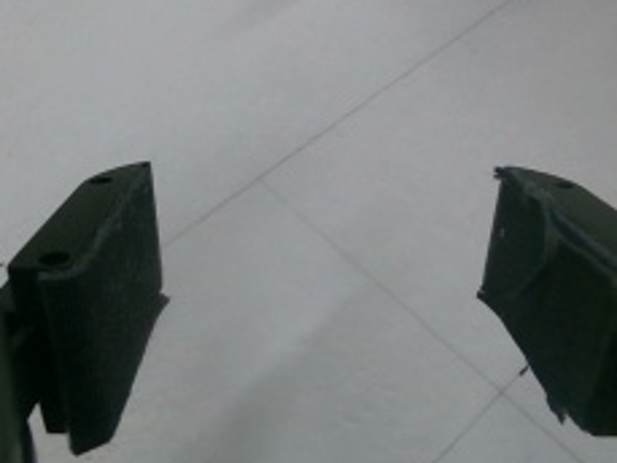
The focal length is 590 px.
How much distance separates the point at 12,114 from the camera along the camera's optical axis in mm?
196

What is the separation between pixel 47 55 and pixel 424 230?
150 mm

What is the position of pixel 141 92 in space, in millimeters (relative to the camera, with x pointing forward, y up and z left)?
(201, 48, 58)

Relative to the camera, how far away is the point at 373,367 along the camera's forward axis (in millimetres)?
147

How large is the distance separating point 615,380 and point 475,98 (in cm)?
14.2

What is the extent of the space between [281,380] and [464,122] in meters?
0.10

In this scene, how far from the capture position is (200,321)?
15.3 centimetres

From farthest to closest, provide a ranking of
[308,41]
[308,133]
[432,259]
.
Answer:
[308,41] → [308,133] → [432,259]

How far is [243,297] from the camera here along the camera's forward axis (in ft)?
0.52

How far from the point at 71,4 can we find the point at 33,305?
7.71 inches

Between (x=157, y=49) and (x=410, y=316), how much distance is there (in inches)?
5.30

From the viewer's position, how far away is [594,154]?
18.6 centimetres

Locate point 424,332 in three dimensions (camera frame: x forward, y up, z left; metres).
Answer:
(0.152, -0.026, -0.030)

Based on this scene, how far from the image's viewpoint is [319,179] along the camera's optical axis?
7.10 inches

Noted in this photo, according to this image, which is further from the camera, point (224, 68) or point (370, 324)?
point (224, 68)

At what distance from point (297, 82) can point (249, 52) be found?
0.02 m

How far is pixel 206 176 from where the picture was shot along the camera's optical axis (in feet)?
0.59

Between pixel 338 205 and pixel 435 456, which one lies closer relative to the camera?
pixel 435 456

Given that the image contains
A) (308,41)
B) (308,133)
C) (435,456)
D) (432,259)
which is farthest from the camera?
(308,41)

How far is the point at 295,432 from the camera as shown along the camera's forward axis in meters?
0.14

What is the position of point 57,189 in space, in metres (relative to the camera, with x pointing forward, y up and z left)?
(0.177, 0.013, 0.077)

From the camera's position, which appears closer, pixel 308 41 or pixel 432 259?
pixel 432 259

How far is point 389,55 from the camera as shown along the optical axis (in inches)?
8.36
